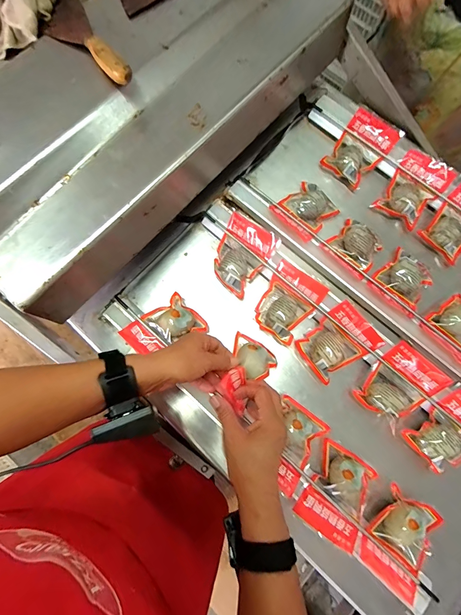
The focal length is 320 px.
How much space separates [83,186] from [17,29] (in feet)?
0.762

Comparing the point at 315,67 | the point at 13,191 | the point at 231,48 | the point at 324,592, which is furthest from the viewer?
the point at 324,592

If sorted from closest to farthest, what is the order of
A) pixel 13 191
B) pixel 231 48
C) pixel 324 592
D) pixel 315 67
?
pixel 13 191, pixel 231 48, pixel 315 67, pixel 324 592

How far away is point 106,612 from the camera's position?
0.718 ft

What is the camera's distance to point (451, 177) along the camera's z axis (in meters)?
0.530

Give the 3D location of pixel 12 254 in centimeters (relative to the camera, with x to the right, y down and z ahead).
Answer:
(-26.9, -6.6, 39.2)

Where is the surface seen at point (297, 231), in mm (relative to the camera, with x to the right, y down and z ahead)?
(110, -126, 524)

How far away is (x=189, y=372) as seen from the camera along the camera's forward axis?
0.386 m

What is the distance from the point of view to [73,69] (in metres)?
0.416

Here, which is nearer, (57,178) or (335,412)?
(57,178)

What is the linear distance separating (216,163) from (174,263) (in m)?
0.174

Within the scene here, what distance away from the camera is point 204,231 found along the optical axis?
0.552 meters

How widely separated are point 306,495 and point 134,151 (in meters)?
0.522

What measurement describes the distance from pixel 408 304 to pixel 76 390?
1.589ft

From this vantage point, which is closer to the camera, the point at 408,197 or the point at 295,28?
the point at 295,28

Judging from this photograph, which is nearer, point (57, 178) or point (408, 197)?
point (57, 178)

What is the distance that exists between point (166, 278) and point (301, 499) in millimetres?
393

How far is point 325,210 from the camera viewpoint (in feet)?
1.786

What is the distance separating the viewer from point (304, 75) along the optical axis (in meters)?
0.518

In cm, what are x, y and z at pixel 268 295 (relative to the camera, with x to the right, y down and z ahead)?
(6.2, -2.0, 51.4)

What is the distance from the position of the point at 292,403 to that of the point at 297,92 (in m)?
0.511

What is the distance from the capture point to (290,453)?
45.9 centimetres

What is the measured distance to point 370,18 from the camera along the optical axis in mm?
913
